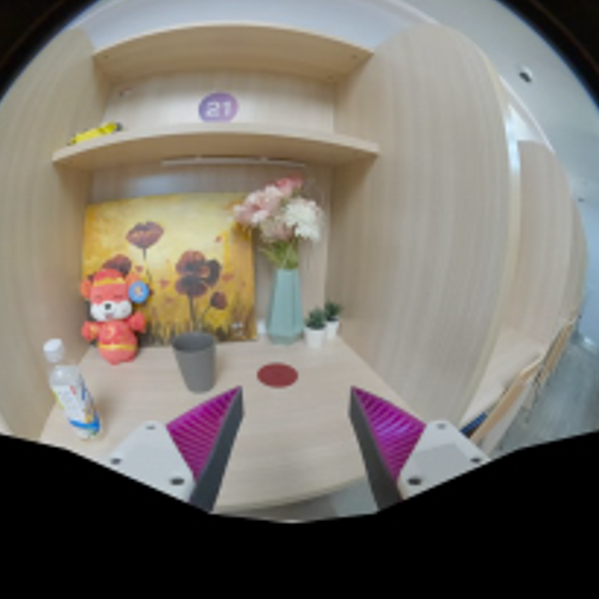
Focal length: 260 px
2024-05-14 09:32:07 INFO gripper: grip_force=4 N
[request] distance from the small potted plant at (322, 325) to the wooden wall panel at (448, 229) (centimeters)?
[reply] 41.2cm.
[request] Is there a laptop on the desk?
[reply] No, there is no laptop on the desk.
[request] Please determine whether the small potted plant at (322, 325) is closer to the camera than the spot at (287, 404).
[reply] No.
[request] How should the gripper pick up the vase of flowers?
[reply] Grip its body gently and keep it upright.
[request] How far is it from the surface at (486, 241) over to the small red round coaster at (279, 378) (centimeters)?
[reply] 47.2cm.
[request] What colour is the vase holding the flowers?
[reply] The vase is a pale blue-green.
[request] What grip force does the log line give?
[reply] 4 N
